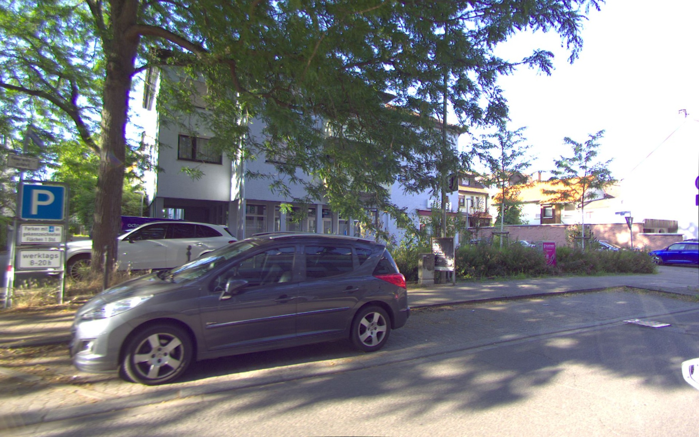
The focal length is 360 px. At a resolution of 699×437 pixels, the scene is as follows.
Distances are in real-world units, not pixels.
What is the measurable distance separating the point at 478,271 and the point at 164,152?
616 inches

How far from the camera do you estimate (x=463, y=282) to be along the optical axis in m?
10.4

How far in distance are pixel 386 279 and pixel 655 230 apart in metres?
33.4

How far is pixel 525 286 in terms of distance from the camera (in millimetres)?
9936

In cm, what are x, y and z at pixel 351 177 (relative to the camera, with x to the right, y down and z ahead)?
(0, -74, 630)

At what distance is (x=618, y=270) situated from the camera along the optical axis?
1505 cm

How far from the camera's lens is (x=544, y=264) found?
42.2ft

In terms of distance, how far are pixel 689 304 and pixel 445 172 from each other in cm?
740

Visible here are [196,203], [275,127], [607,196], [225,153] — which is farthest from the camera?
[607,196]

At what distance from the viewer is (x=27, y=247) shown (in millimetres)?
6247

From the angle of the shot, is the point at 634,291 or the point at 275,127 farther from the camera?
the point at 634,291

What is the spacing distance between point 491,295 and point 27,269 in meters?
9.39

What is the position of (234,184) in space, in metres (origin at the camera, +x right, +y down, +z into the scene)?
(-6.07, -1.83, 18.51)

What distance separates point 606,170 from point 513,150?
4.21 meters

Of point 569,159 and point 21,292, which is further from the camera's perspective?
point 569,159

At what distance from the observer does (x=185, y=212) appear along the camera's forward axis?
84.6 ft

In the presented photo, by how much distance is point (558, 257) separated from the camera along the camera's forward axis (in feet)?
47.4

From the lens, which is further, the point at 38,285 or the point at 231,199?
the point at 231,199

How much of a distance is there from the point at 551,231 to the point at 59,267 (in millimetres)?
34198

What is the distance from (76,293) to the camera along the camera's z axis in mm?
6866

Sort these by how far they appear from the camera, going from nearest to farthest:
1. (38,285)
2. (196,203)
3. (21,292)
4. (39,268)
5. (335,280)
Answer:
1. (335,280)
2. (39,268)
3. (21,292)
4. (38,285)
5. (196,203)

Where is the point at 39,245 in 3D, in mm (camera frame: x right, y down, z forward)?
(-5506, 417, 6314)

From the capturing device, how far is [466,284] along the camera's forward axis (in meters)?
10.00
